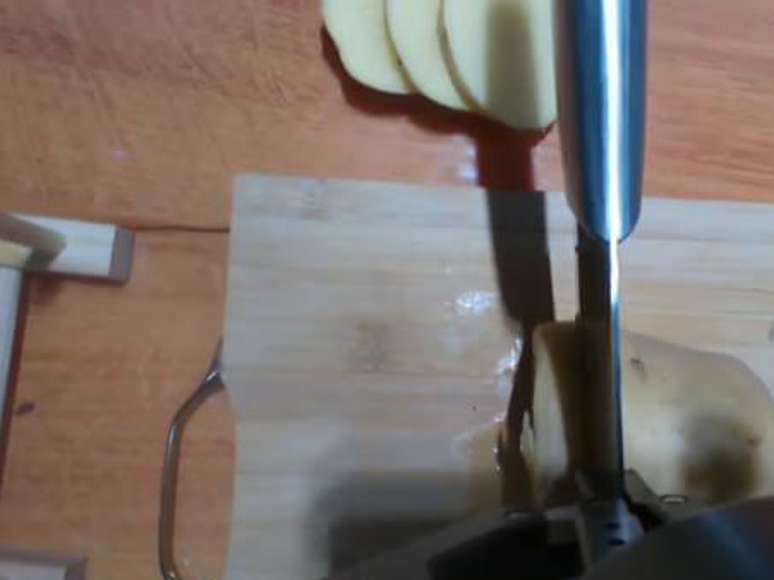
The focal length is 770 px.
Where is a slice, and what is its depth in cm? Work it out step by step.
Location: (368, 60)
Endpoints: (340, 55), (389, 39)
Apparent size = sqrt((389 - 340)^2 + (55 - 39)^2) = 52 px
Actual size ≈ 1.9 cm
Distance = focal length * actual size / apparent size = 770 * 1.9 / 52 = 28.1 cm
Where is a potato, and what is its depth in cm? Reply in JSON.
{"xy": [414, 42], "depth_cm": 28.9}
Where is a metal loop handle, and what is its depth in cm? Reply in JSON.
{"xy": [169, 567], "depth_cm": 29.4}
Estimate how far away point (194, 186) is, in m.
0.309
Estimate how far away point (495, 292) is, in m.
0.299
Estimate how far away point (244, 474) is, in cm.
28.4
